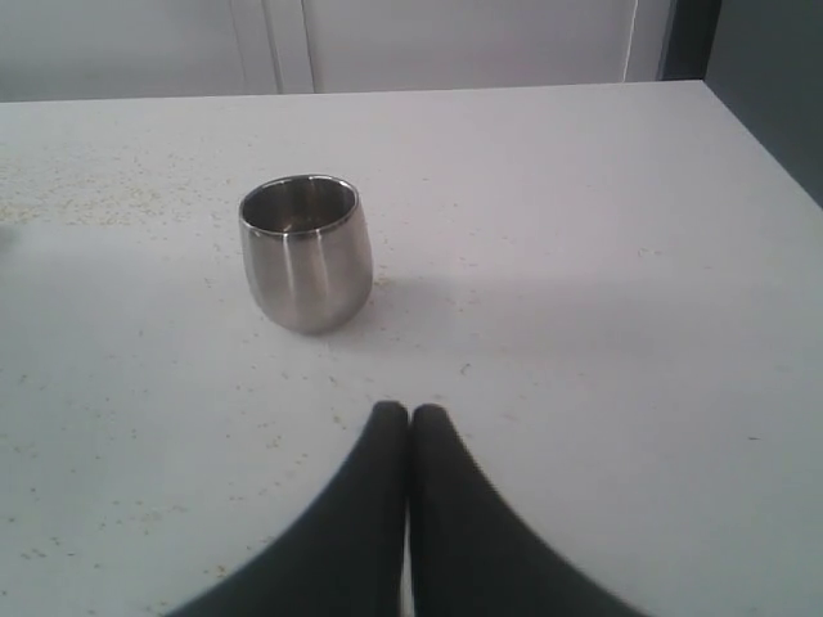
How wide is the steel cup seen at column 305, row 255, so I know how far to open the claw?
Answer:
0.074 m
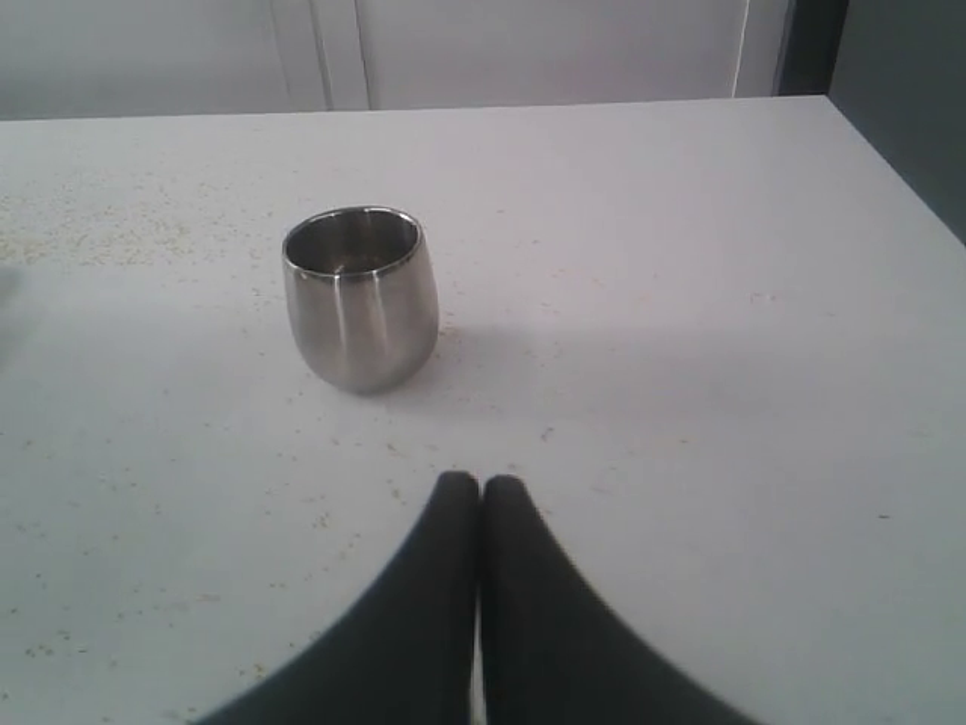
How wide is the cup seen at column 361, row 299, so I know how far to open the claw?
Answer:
0.075 m
